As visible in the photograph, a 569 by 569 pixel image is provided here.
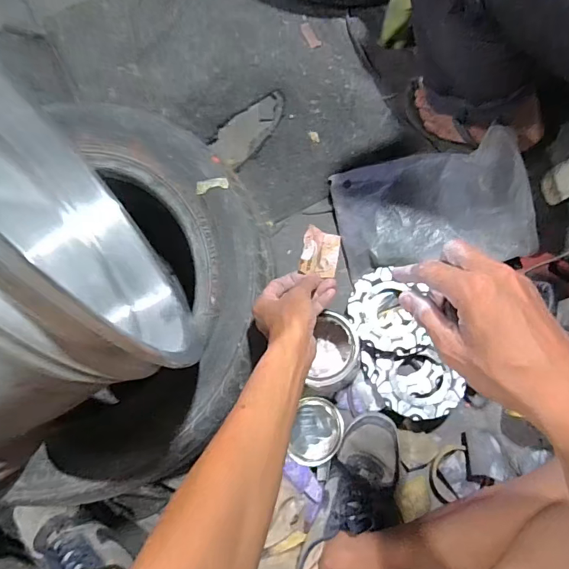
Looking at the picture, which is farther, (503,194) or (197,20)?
(197,20)

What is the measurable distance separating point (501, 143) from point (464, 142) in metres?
0.10

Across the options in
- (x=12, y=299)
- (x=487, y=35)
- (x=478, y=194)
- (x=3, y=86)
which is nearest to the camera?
(x=12, y=299)

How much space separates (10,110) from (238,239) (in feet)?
1.02

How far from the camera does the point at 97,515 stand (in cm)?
64.5

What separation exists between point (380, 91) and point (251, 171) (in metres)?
0.29

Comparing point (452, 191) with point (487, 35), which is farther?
point (452, 191)

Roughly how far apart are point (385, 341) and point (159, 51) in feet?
2.29

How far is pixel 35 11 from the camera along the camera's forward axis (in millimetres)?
923

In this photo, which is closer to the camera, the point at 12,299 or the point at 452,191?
the point at 12,299

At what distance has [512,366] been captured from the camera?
245 mm

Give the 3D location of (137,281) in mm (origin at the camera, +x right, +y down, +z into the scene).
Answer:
(-200, -2, 627)

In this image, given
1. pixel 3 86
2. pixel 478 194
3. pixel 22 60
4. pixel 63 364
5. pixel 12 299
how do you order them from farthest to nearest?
pixel 22 60, pixel 478 194, pixel 3 86, pixel 63 364, pixel 12 299

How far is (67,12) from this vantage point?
92.4 centimetres

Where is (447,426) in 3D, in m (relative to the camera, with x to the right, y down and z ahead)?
(0.257, 0.223, 0.633)

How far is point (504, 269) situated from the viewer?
277 mm

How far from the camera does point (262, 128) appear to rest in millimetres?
792

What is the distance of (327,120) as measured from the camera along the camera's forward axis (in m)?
0.81

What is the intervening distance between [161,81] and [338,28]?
351 millimetres

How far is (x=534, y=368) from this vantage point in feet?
0.79

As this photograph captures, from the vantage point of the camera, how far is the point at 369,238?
685 mm

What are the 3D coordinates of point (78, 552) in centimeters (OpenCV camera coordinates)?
(-26.4, 35.2, 57.9)

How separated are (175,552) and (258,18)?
0.91 m
